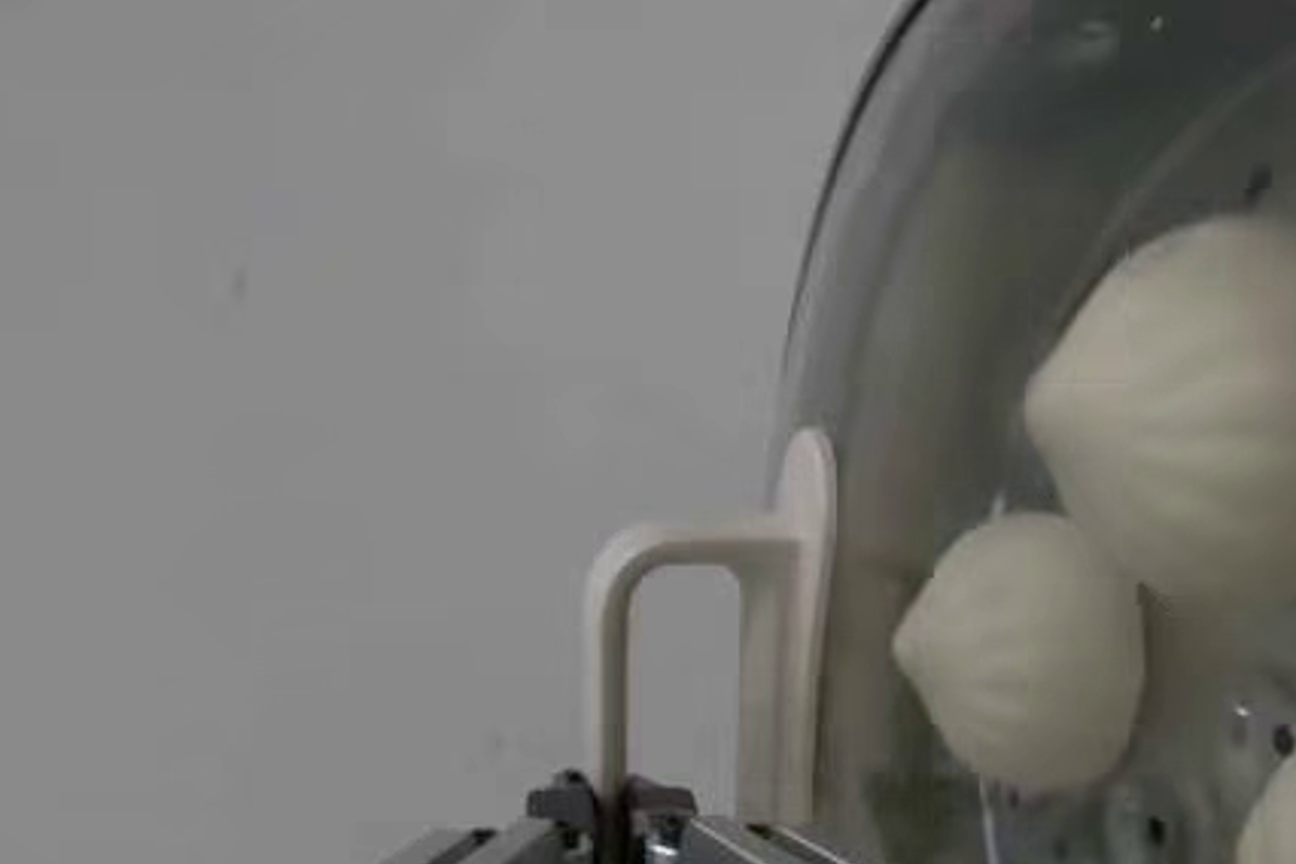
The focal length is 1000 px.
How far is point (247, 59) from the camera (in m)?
0.496
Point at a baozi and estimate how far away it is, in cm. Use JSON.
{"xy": [1020, 637], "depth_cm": 26.6}
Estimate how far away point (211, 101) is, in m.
0.498
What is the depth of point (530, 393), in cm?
50.9
